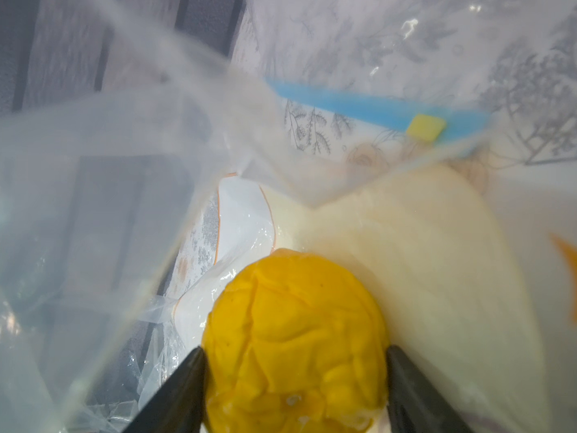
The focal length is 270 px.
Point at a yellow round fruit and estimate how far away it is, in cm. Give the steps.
Position in the image: (294, 340)
Endpoints: (203, 348), (386, 348)
Apparent size = 386 − 203 = 183 px
Real size ≈ 5.7 cm
Distance from the camera = focal length × real size / apparent size = 270 × 5.7 / 183 = 8.4 cm
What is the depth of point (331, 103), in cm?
17.5
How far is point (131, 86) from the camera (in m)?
0.472
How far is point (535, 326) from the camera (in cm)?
7.1
